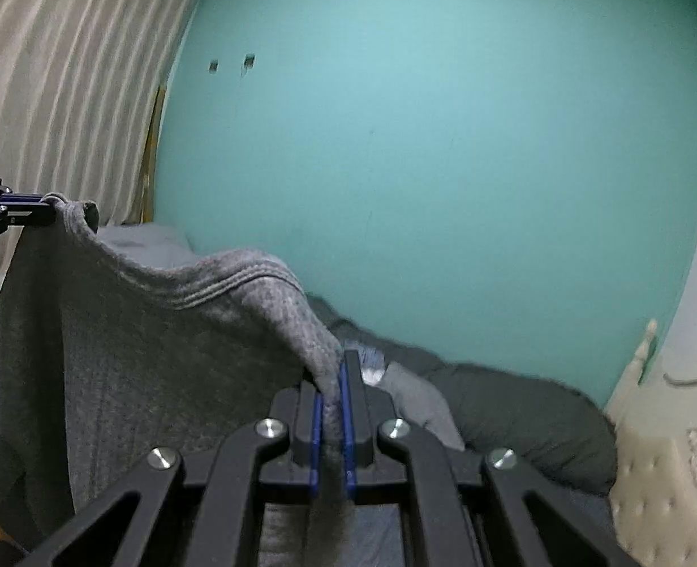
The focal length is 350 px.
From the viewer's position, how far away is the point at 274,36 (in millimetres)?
1435

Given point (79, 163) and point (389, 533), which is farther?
point (79, 163)

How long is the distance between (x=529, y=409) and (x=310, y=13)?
1.962m

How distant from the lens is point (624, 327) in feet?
3.484

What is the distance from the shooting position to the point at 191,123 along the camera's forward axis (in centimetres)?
171.9

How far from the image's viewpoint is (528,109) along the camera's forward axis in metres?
1.090

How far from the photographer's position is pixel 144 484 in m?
0.053

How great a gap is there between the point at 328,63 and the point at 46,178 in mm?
1505

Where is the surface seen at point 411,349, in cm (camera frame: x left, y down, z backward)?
(-24.6, 25.8, -133.9)

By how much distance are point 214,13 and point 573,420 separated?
2.715m

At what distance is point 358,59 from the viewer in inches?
51.45

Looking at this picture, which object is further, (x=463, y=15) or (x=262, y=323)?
(x=463, y=15)

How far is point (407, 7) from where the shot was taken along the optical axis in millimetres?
1173

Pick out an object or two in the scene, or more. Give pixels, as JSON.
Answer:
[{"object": "cream headboard", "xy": [670, 477]}, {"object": "curtain", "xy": [47, 80]}]

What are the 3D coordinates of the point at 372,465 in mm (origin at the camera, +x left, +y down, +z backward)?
(-6, 41, -71)

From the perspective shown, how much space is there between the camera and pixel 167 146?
181.8 cm

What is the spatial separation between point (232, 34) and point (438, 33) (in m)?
1.161

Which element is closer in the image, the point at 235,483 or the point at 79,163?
the point at 235,483
